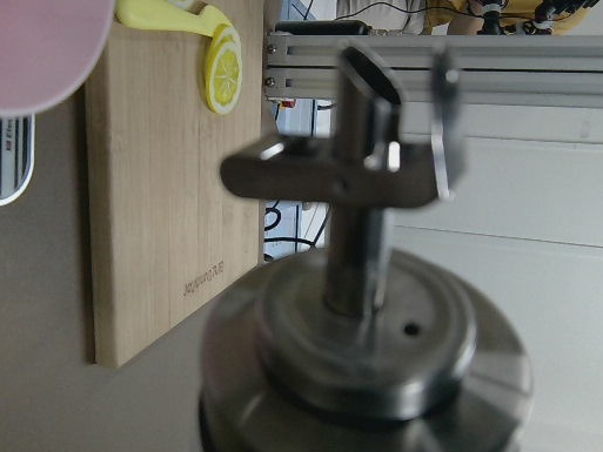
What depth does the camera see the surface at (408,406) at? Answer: 13.0 centimetres
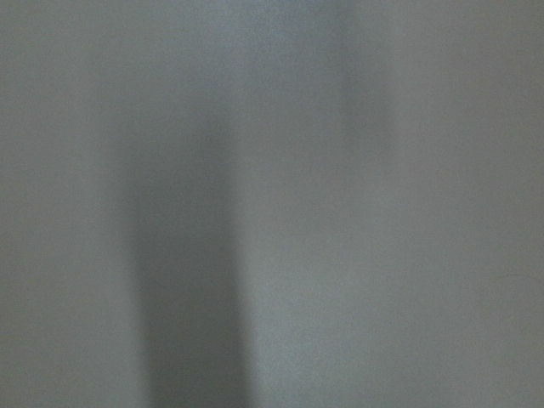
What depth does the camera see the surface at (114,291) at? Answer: 35.7 centimetres
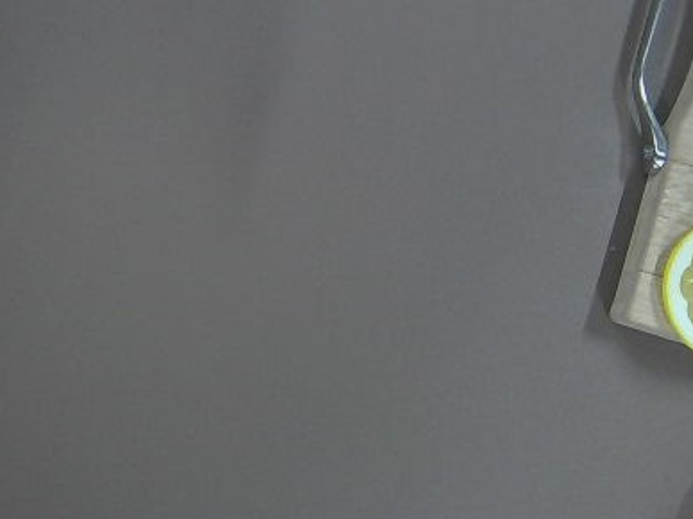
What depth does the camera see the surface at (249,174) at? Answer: 32.9 centimetres
